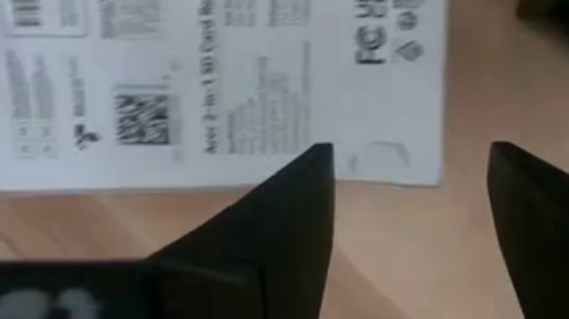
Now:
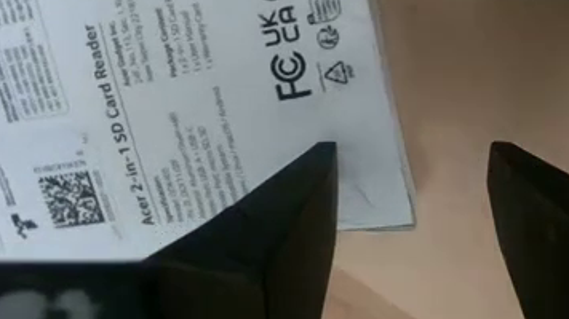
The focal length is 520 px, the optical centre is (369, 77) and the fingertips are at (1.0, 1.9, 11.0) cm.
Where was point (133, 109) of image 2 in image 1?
[227, 47]
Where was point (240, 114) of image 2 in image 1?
[321, 68]
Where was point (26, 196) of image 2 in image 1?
[97, 110]
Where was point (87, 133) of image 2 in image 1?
[176, 61]
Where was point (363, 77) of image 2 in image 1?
[428, 57]
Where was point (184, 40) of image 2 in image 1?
out of view
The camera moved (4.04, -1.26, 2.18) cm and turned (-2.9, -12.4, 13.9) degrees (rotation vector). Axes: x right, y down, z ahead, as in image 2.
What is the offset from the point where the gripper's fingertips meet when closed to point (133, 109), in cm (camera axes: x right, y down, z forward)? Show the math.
Same point in image 1: (227, 47)
Lens distortion: small
Without the rotation = (227, 47) rotated by (2.9, 12.4, -13.9) degrees = (336, 43)
Parallax in x = 336 - 133 = 203 px
Pixels from centre = 336 - 369 = -33 px
Depth = (focal length * move right - pixels from centre * move ahead) / parallax = (520 * 4.04 - (-33) * 2.18) / 203 = (2100.8 - (-71.94)) / 203 = 2172.74 / 203 = 10.7 cm
Right of the camera = (x - centre x) * depth / focal length = (133 - 369) * 10.7 / 520 = -4.9 cm
Down from the camera = (y - centre y) * depth / focal length = (109 - 77) * 10.7 / 520 = 0.7 cm
Offset = (right, down, depth) - fingertips = (-4.9, 0.7, 10.7) - (1.0, 1.9, 11.0) = (-5.9, -1.2, -0.3) cm
If I closed now, would that point be between the fingertips? no
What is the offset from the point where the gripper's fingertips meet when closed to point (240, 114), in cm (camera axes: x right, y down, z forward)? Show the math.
Same point in image 1: (321, 68)
Lens distortion: small
Without the rotation = (321, 68) rotated by (2.9, 12.4, -13.9) degrees = (429, 40)
Parallax in x = 429 - 240 = 189 px
Pixels from centre = 429 - 369 = 60 px
Depth = (focal length * move right - pixels from centre * move ahead) / parallax = (520 * 4.04 - 60 * 2.18) / 189 = (2100.8 - 130.8) / 189 = 1970 / 189 = 10.4 cm
Right of the camera = (x - centre x) * depth / focal length = (240 - 369) * 10.4 / 520 = -2.6 cm
Down from the camera = (y - centre y) * depth / focal length = (114 - 77) * 10.4 / 520 = 0.7 cm
Offset = (right, down, depth) - fingertips = (-2.6, 0.7, 10.4) - (1.0, 1.9, 11.0) = (-3.6, -1.2, -0.6) cm
If I closed now, would that point be between the fingertips? maybe
